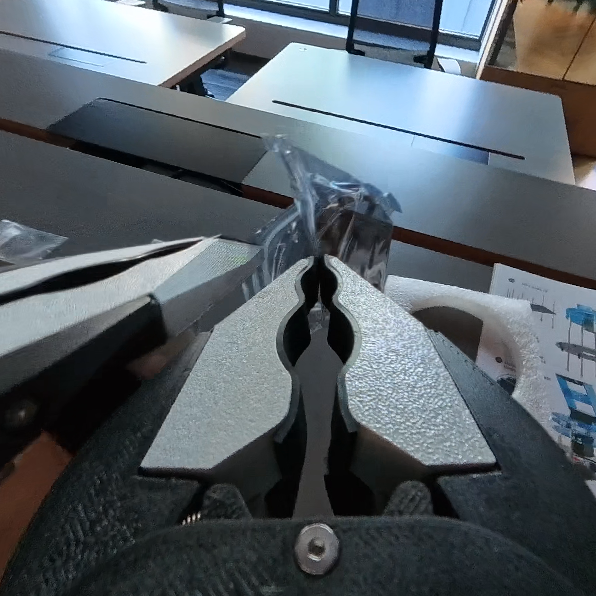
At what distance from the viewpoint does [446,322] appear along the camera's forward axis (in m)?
0.292

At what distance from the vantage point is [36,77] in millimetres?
537

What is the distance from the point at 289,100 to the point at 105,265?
56.93 inches

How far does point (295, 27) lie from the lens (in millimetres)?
2815

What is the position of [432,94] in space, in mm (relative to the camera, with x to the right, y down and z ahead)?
(555, -822, 1438)

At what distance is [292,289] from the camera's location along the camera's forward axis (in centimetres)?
11.2

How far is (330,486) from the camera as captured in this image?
0.723 ft

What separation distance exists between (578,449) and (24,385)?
29.1cm

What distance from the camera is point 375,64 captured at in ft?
5.311

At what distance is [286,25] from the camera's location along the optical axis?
9.366 feet

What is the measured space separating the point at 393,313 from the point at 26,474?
0.319 feet

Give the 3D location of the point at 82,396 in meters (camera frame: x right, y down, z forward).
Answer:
(-0.051, 0.024, 0.095)

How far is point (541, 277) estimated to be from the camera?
320 mm

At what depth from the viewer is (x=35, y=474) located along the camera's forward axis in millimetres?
93

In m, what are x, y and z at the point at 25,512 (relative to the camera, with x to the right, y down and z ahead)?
(-0.061, 0.048, 0.090)
